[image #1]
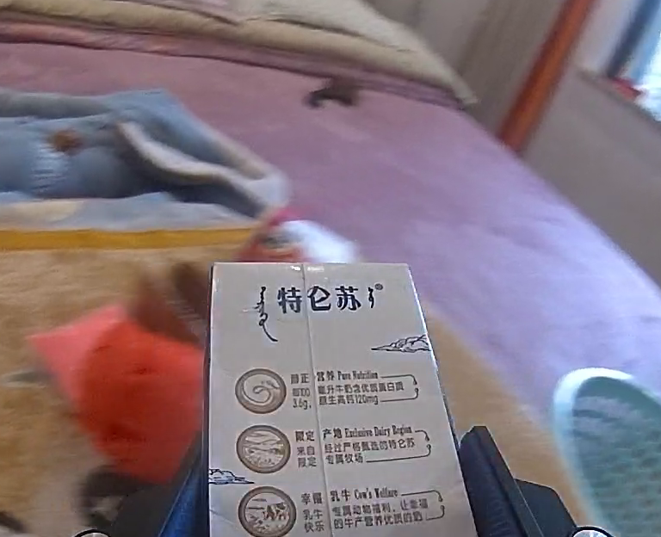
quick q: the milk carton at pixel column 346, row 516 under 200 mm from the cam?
Yes
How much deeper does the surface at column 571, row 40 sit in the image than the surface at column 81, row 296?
About 1815 mm
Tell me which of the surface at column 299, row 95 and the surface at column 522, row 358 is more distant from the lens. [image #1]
The surface at column 299, row 95
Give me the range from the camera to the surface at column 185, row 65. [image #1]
About 1305 mm
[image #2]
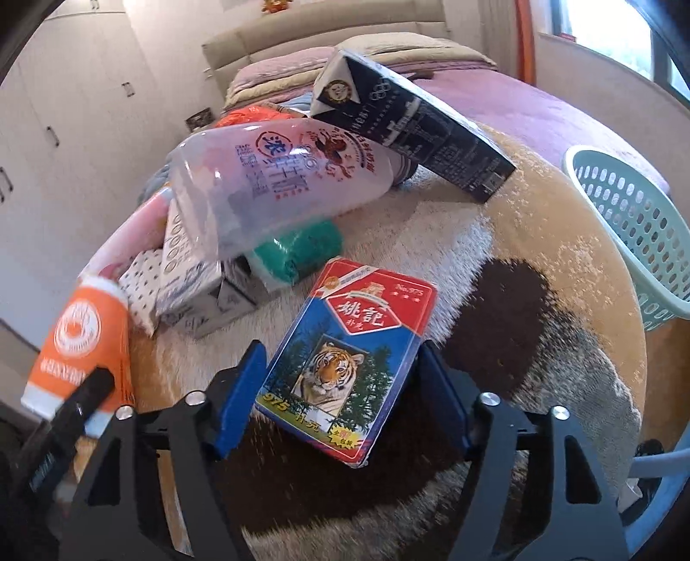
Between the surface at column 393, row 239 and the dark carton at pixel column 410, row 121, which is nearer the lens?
The dark carton at pixel column 410, row 121
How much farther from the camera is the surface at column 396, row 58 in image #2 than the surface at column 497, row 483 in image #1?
1010 mm
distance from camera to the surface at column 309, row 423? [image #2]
About 88 mm
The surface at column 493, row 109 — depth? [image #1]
About 2445 mm
